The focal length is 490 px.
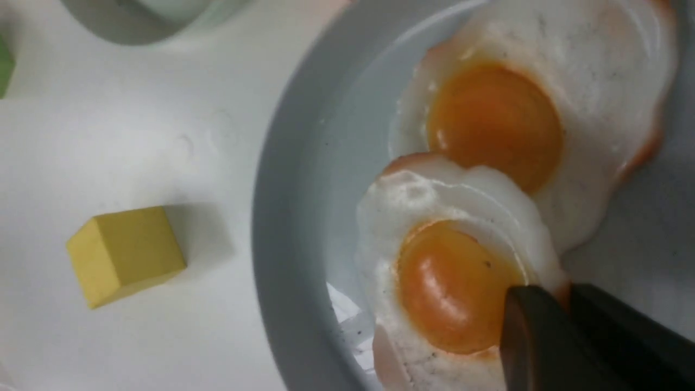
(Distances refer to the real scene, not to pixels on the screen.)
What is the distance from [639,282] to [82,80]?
0.288m

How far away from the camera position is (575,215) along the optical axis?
5.16 inches

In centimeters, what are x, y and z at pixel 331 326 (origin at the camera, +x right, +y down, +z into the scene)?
(-1.0, 4.8, 19.3)

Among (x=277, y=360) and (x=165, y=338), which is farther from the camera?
(x=165, y=338)

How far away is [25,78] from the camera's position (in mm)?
316

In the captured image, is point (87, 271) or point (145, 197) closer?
point (87, 271)

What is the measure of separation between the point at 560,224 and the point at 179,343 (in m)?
0.208

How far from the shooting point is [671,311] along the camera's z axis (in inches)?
5.16

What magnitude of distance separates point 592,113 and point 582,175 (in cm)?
1.6

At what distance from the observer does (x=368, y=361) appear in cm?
18.7

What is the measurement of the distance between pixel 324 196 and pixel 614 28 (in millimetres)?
108

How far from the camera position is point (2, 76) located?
0.320 metres

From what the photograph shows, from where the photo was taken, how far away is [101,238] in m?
0.224

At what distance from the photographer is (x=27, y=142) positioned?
12.82 inches

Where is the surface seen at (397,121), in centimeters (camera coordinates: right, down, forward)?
(1.3, -2.6, 15.8)

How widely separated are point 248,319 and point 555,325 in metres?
0.167

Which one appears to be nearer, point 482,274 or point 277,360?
point 482,274

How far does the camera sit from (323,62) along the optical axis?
0.164m

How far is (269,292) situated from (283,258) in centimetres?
1.4

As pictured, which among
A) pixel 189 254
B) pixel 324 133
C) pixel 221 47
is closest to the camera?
pixel 324 133

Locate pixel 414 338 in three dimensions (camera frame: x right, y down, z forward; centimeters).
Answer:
(1.6, 3.9, 14.2)

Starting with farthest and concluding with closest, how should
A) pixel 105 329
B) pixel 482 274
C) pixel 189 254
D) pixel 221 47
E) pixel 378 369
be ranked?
pixel 105 329 > pixel 189 254 > pixel 221 47 > pixel 378 369 > pixel 482 274

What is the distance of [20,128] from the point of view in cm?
32.9
